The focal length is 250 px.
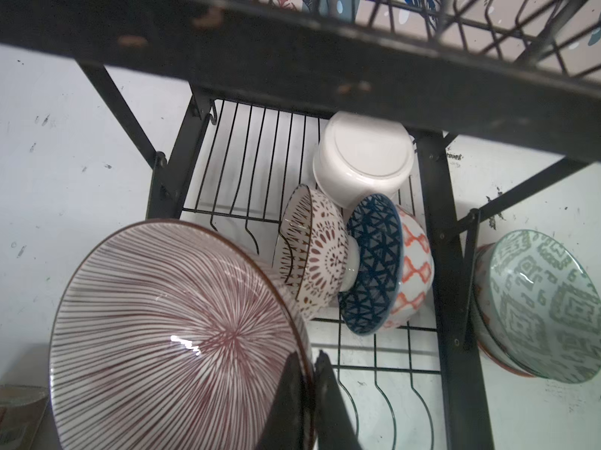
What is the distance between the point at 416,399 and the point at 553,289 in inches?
6.60

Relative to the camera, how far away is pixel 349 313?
210 millimetres

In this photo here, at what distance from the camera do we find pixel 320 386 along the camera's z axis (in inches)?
2.99

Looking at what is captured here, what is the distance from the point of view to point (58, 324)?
111 millimetres

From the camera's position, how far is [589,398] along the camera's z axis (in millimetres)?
270

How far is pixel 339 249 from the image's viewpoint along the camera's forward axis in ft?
0.64

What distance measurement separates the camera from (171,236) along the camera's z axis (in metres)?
0.11

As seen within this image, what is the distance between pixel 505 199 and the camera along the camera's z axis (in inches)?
7.76

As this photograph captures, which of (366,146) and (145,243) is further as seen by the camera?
(366,146)

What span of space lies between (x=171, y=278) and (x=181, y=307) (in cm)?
1.6

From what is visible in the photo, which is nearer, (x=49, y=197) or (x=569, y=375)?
(x=569, y=375)

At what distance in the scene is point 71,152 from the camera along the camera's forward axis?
29.6 cm

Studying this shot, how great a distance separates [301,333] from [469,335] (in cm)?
22.1

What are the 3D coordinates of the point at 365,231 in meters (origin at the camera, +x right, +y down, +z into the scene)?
(0.055, 0.005, 0.213)

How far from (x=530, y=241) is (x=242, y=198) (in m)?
0.30

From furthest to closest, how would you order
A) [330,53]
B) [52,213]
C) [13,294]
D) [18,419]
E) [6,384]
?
1. [52,213]
2. [13,294]
3. [6,384]
4. [18,419]
5. [330,53]

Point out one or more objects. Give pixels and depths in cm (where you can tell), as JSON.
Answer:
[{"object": "striped bowl", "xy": [166, 331], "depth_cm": 13.2}, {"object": "rack", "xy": [452, 273]}]

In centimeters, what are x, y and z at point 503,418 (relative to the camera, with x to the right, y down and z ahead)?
(20.5, 18.4, 25.2)
